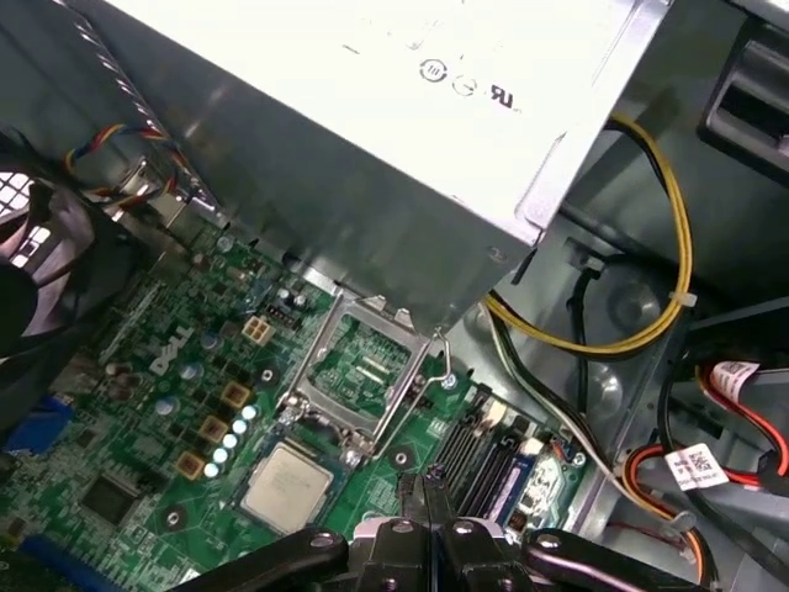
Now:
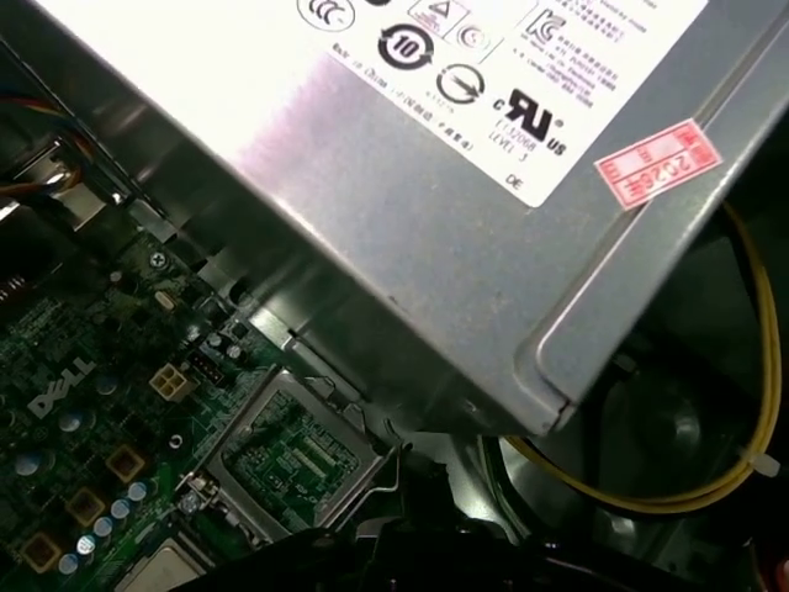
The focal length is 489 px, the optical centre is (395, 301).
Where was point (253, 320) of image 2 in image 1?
[305, 277]
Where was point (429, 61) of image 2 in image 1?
[446, 75]
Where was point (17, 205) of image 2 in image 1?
[123, 212]
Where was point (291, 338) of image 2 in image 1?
[336, 287]
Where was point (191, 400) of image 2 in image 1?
[271, 343]
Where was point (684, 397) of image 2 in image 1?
[644, 284]
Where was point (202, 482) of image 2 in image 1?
[295, 400]
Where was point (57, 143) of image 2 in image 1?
[144, 163]
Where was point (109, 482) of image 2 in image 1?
[224, 412]
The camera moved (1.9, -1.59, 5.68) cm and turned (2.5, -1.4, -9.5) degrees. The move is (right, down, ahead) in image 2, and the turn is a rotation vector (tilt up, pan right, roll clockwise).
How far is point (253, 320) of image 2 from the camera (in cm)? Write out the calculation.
In image 1: (305, 277)
Lens distortion: small
With the camera's turn undone = (305, 277) rotated by (-2.5, 1.4, 9.5) degrees = (321, 285)
Shift in x = 321 - 253 = 68 px
Pixels from centre = 321 - 395 = -74 px
Depth = (focal length * move right - pixels from centre * move ahead) / shift = (489 * 1.9 - (-74) * 5.68) / 68 = (929.1 - (-420.32)) / 68 = 1349.42 / 68 = 19.8 cm
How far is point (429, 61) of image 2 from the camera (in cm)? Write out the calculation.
In image 1: (446, 75)
Lens distortion: small
With the camera's turn undone = (446, 75) rotated by (-2.5, 1.4, 9.5) degrees = (491, 112)
Shift in x = 491 - 429 = 62 px
Pixels from centre = 491 - 395 = 96 px
Depth = (focal length * move right - pixels from centre * move ahead) / shift = (489 * 1.9 - 96 * 5.68) / 62 = (929.1 - 545.28) / 62 = 383.82 / 62 = 6.2 cm
